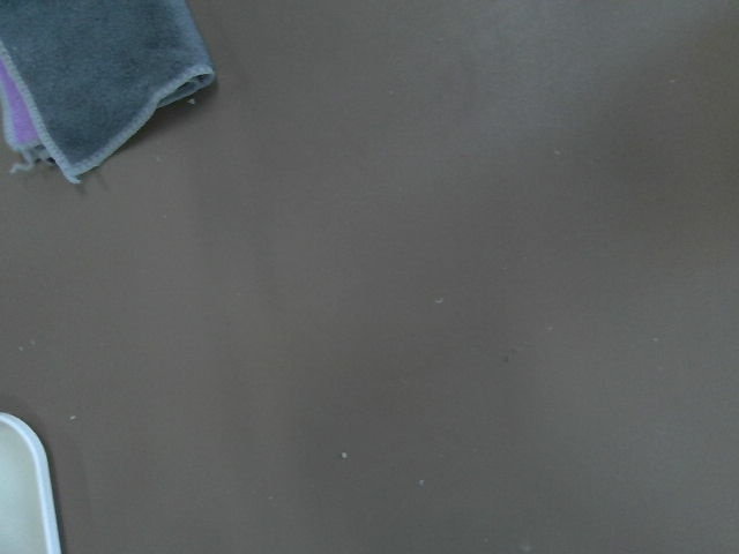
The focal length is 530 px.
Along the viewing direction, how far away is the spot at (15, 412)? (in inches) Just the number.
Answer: 12.8
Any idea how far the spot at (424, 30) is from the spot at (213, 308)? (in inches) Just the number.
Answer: 7.3
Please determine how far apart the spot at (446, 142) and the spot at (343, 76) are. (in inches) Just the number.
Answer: 2.6
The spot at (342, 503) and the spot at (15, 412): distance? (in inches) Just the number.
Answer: 8.2
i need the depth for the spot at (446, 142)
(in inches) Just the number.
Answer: 10.6
